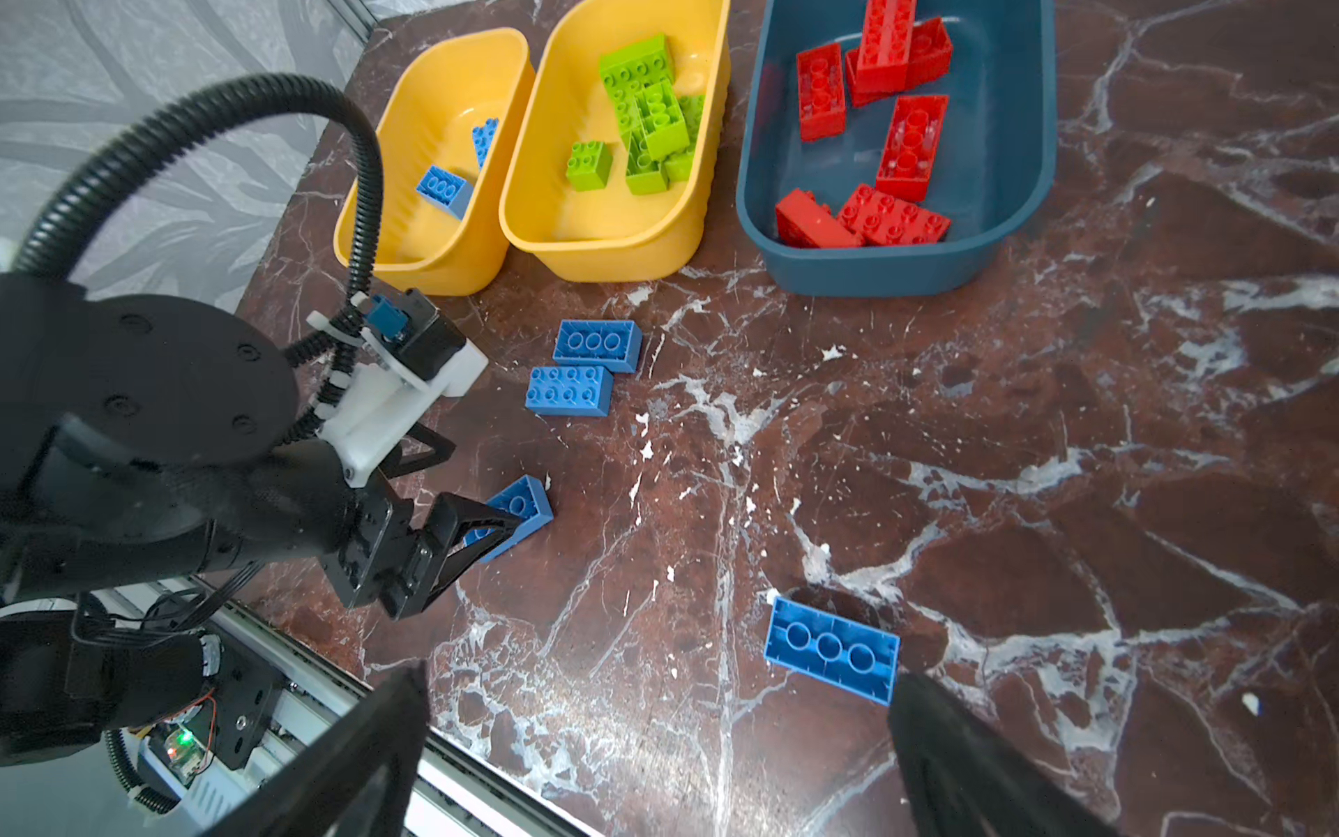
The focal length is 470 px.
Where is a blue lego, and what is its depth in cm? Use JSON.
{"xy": [569, 390], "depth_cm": 35.6}
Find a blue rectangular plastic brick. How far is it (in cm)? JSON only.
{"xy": [844, 652], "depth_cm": 25.6}
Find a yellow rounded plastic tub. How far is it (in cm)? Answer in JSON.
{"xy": [569, 114], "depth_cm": 44.0}
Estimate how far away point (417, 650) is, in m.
0.362
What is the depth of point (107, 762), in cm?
43.7
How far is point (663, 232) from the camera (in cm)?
31.7
